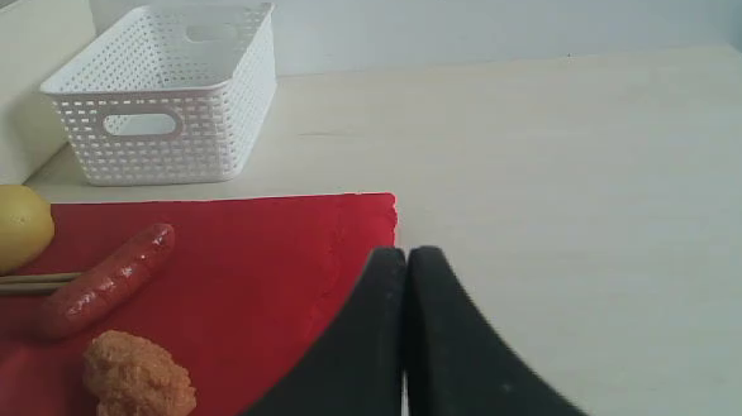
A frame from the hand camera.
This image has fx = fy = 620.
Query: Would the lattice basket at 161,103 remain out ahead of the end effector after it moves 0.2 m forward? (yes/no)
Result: yes
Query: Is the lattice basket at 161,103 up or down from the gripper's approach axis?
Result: down
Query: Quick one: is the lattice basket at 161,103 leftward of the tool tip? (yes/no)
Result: yes
